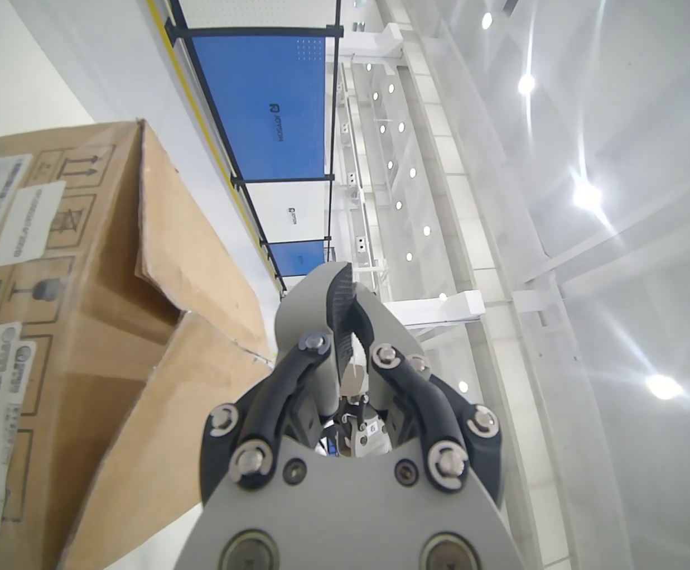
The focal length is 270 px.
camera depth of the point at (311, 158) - 2.8 meters
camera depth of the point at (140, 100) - 1.4 meters
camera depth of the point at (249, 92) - 2.1 meters
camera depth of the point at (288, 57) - 1.9 meters
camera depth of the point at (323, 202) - 3.5 meters
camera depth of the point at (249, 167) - 2.8 meters
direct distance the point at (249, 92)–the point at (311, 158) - 0.8 meters
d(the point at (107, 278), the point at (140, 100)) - 1.9 meters
